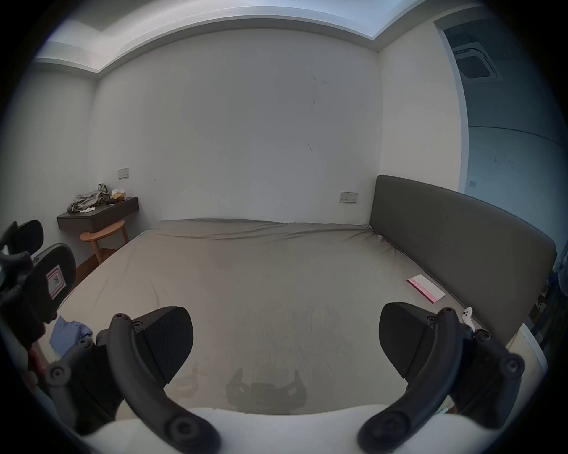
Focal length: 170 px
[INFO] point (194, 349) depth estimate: 37cm.
